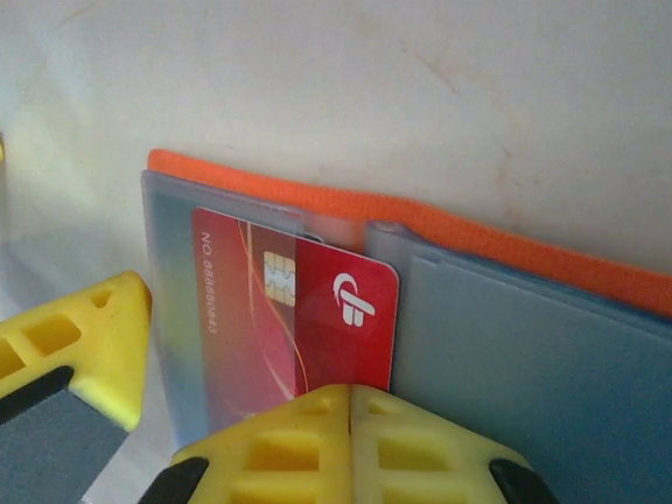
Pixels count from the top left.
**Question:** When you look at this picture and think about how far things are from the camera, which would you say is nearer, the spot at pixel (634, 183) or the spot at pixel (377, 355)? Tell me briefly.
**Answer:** The spot at pixel (634, 183) is closest.

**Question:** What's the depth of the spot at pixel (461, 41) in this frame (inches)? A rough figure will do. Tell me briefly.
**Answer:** Close to 3 inches.

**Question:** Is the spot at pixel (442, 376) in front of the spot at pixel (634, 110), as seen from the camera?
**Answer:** no

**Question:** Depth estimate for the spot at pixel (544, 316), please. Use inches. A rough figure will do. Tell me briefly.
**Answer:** Maybe 3 inches.

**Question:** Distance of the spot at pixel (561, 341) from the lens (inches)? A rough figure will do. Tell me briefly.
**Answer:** I'd say 3 inches.

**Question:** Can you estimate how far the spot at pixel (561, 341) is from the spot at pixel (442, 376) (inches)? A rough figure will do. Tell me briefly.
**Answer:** 1 inch or so.

